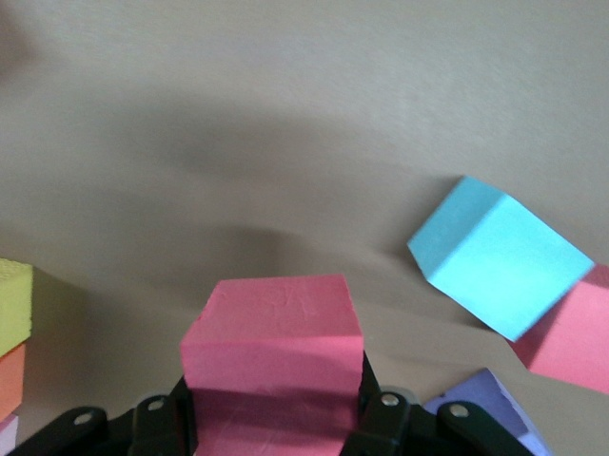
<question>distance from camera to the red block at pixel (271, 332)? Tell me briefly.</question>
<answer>Somewhere near 12.4 cm.</answer>
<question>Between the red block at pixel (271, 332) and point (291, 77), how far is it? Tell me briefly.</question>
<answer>That's roughly 15.8 cm.</answer>
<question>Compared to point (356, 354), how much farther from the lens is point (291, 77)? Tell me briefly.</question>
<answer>Point (291, 77) is farther by 10.0 cm.</answer>
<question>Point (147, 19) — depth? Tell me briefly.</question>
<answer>The camera is 21.5 cm from point (147, 19).</answer>
